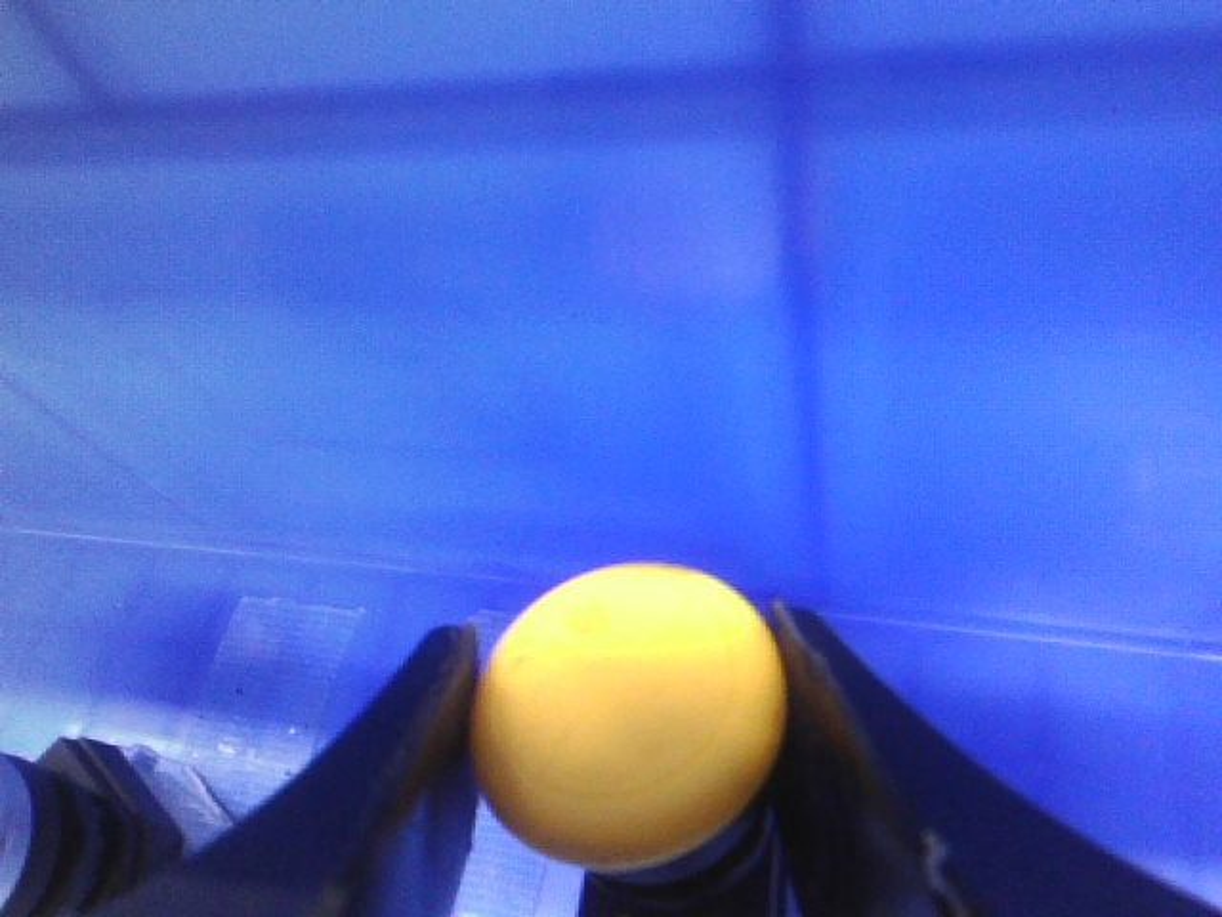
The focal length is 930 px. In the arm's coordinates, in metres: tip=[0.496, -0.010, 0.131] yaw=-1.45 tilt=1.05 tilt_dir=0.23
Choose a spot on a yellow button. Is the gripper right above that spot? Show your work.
Yellow button: pixel (627, 713)
Spot straight below the gripper: (623, 692)
Gap right in the picture ≈ 0.005 m
Gap up in the picture ≈ -0.013 m
Picture right, in the arm's axes = (cos(yaw), sin(yaw)) = (cos(-1.45), sin(-1.45)) = (0.121, -0.993)
Picture up, in the arm's axes = (-sin(yaw), cos(yaw)) = (0.993, 0.121)
Move = gap right × picture right + gap up × picture up = 0.005 × (0.121, -0.993) + (-0.013) × (0.993, 0.121) = (-0.012, -0.007) m
New position = tip + move = (0.496, -0.010) + (-0.012, -0.007) = (0.484, -0.017) m
Length of the move = √((-0.012)² + (-0.007)²) = 0.014 m
Lined up (within 0.02 m)? 0.014 < 0.02, so yes
